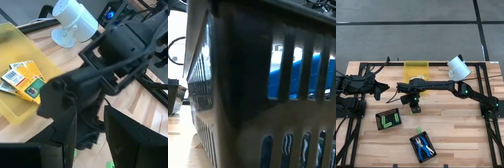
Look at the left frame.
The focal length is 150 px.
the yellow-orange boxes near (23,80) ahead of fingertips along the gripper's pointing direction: 28.5 cm
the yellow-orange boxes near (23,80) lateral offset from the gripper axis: 15.6 cm to the left
